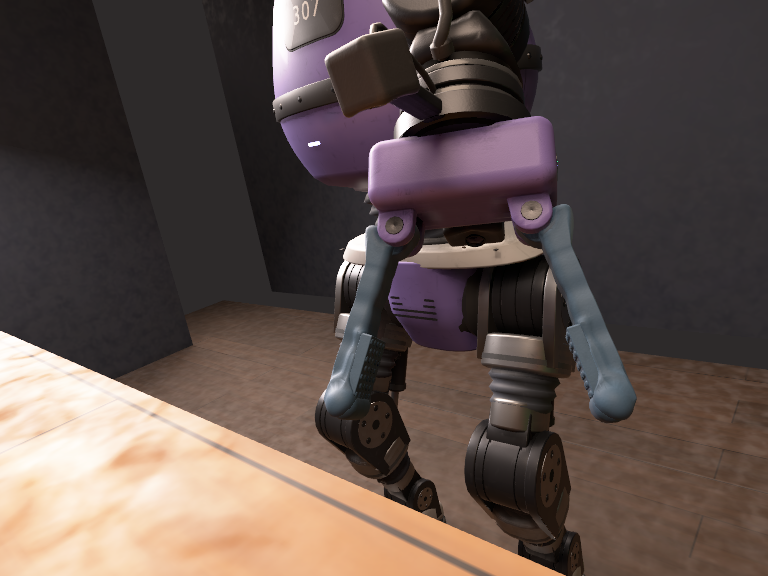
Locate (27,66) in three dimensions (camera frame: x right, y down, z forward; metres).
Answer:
(-1.493, -0.928, 2.123)

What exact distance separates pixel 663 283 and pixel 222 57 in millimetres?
2778

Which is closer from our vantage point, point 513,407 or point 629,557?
point 513,407

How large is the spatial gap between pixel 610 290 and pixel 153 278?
2145mm

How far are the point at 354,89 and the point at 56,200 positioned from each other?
8.244 ft

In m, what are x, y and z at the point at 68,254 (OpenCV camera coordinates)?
(-1.416, -0.150, 2.274)

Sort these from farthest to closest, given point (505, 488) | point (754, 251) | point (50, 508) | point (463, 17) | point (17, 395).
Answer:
point (754, 251) → point (505, 488) → point (17, 395) → point (463, 17) → point (50, 508)

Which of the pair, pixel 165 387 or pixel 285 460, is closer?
pixel 285 460

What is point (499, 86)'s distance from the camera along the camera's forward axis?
0.773 ft

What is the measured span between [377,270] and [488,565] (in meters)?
0.144

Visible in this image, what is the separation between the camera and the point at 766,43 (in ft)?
4.942

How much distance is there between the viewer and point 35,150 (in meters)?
2.159

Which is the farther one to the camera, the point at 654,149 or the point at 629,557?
the point at 654,149

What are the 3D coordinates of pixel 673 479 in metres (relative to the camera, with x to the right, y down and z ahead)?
(0.676, 0.447, 1.184)

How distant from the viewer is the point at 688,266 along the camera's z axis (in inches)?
72.02

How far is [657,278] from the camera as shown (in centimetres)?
191.0

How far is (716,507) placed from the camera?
1.084 meters

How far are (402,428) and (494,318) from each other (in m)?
0.355

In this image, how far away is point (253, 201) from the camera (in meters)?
3.402

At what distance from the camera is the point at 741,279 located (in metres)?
1.737

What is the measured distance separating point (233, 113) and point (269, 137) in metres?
0.365

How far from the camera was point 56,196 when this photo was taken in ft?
7.306

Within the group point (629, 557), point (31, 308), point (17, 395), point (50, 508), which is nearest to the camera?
point (50, 508)
